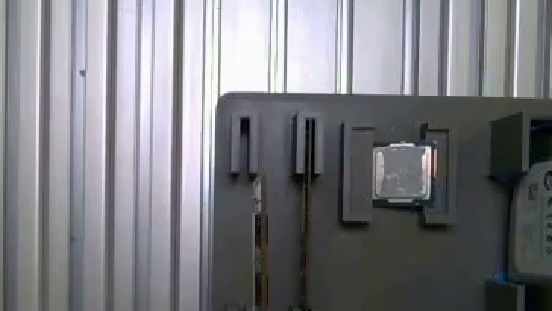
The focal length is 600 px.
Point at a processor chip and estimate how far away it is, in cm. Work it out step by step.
Pixel: (402, 164)
Opposite edges: (402, 205), (404, 143)
Apparent size = sqrt((404 - 402)^2 + (205 - 143)^2) = 62 px
Physical size: about 3.5 cm
Distance = focal length * physical size / apparent size = 600 * 3.5 / 62 = 33.9 cm
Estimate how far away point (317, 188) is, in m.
0.346
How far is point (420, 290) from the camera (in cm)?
34.8
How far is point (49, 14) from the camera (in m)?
0.353
